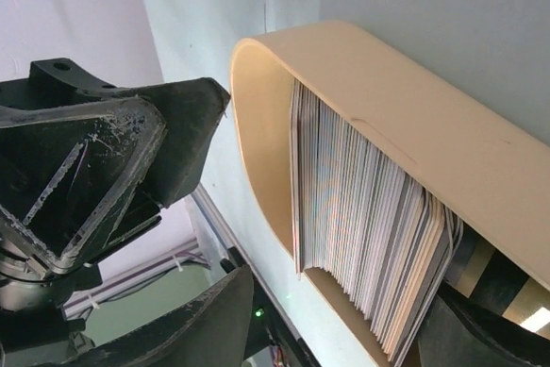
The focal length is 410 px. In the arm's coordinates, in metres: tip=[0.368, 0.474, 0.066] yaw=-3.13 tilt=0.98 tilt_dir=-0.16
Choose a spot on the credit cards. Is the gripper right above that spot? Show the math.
Credit cards: at (365, 226)
Spot straight below the gripper: (357, 259)
Offset right in the picture ~ 0.003 m
Offset up in the picture ~ 0.018 m
Picture right, in the arm's axes = (cos(yaw), sin(yaw)) = (cos(-3.13), sin(-3.13)) = (-1.000, -0.012)
Picture up, in the arm's axes = (-sin(yaw), cos(yaw)) = (0.012, -1.000)
Move = offset right * picture right + offset up * picture up = 0.003 * (-1.000, -0.012) + 0.018 * (0.012, -1.000) = (-0.003, -0.018) m
Target = tip + move = (0.368, 0.474) + (-0.003, -0.018) = (0.365, 0.456) m
Distance to move = sqrt((-0.003)**2 + (-0.018)**2) = 0.018 m
Lined up (within 0.02 m)? 0.018 < 0.02, so yes
